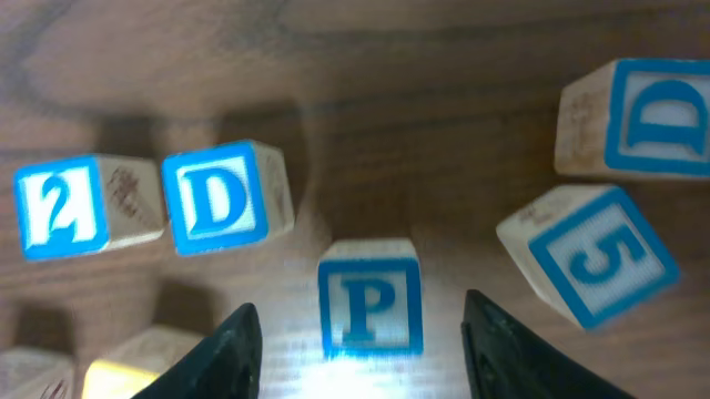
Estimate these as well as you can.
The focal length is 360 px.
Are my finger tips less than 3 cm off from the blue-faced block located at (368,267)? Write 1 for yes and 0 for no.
1

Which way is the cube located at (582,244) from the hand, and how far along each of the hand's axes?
6.3 cm right, 1.9 cm up and 1.2 cm forward.

